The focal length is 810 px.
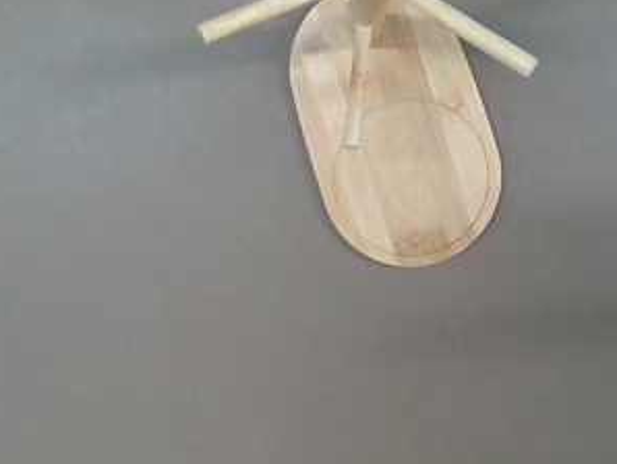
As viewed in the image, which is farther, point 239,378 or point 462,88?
point 239,378

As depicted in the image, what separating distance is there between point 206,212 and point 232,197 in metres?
0.024

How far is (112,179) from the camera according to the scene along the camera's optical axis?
0.633 meters

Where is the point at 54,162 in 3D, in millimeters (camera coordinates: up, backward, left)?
(54, -633, 198)

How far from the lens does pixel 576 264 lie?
631 mm

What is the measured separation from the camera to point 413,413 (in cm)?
64.8

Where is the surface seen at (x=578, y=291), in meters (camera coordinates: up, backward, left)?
(-0.047, -0.633, -0.215)

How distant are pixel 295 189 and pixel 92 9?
0.206m

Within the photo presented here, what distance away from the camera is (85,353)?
650 millimetres

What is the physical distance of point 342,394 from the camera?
2.126ft

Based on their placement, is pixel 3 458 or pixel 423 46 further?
pixel 3 458

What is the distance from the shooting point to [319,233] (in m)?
0.634

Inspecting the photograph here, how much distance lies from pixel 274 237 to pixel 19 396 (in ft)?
0.813

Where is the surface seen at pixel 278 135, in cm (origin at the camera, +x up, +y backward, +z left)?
(7.4, -62.6, 2.3)

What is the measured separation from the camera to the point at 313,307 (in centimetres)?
64.1

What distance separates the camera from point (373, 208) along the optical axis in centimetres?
62.1

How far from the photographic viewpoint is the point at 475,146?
24.18 inches

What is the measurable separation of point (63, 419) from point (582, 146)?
471mm

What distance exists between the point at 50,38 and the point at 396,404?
39.5 cm

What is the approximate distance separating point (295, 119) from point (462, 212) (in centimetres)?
14.8
